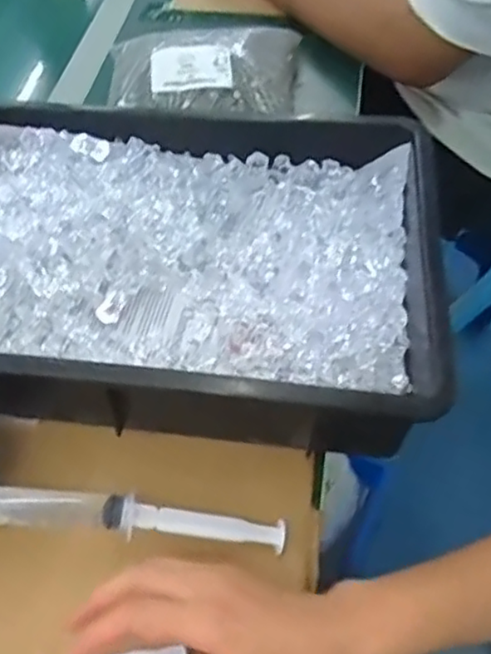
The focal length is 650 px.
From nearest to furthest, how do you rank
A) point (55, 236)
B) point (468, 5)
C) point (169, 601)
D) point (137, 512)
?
point (169, 601), point (137, 512), point (55, 236), point (468, 5)

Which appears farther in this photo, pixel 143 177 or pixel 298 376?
pixel 143 177

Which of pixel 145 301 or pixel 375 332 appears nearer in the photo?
pixel 375 332

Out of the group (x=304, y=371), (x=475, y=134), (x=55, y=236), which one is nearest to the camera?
(x=304, y=371)

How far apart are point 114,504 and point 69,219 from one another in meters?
0.25

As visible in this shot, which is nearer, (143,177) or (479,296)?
(143,177)

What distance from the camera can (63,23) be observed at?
1028mm

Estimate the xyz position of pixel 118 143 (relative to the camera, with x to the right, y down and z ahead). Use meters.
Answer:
(-0.113, -0.163, 0.568)

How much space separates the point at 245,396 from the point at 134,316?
0.550 feet

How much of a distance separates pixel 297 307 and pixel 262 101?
273 mm

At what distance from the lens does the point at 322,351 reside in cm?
45.5

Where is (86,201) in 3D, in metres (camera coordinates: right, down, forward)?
(-0.134, -0.106, 0.539)

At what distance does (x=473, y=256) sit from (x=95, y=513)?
48.56 inches

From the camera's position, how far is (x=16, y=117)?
572 millimetres

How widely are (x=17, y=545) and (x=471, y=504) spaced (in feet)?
4.22

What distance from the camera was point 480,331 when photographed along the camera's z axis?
148.7 centimetres

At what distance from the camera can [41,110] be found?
22.59 inches

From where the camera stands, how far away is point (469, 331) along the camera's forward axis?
1.47m

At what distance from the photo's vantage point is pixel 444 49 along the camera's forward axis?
700mm

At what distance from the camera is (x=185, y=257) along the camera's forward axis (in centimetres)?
54.4

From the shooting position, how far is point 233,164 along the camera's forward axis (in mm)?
559

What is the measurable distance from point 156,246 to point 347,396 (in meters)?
0.23

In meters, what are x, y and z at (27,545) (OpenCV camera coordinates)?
(-0.146, 0.146, 0.429)
